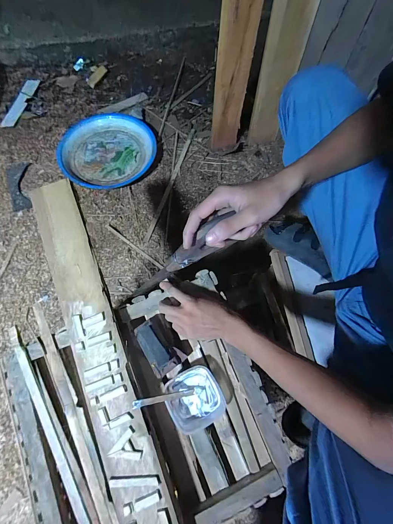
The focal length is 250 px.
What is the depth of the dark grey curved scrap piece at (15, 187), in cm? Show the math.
Edges: (18, 163), (18, 212)
Physical span ≈ 19.3 cm
Span in pixels = 212 - 163 = 49 px
Depth = focal length * physical span / span in pixels = 250 * 19.3 / 49 = 98.5 cm
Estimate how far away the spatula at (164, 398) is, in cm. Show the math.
Edges: (132, 406), (204, 387)
Physical span ≈ 13.0 cm
Span in pixels = sqrt((204 - 132)^2 + (406 - 387)^2) = 74 px
Depth = focal length * physical span / span in pixels = 250 * 13.0 / 74 = 43.9 cm
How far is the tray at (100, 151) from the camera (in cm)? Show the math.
Edges: (56, 151), (157, 151)
Physical span ≈ 41.9 cm
Span in pixels = 157 - 56 = 101 px
Depth = focal length * physical span / span in pixels = 250 * 41.9 / 101 = 103.7 cm
